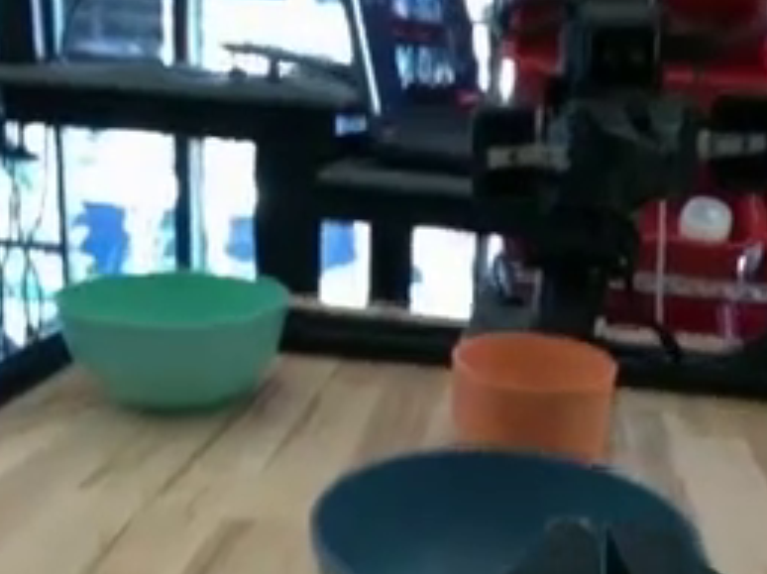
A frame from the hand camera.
Is the breadth of the teal bowl at <170, 331> smaller than 2.2 inches?
A) Yes
B) No
Answer: B)
